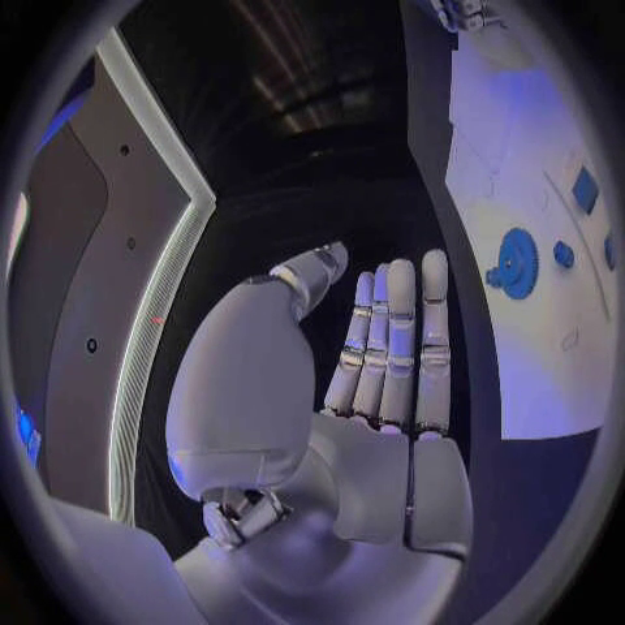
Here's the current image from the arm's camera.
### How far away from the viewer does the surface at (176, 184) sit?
115 centimeters

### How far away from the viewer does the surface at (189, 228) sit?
124 centimeters

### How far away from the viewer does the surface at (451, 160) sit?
23 centimeters

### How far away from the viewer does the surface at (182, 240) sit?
119 centimeters

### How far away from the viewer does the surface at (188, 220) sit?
123 centimeters

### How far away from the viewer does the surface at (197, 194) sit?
131 centimeters

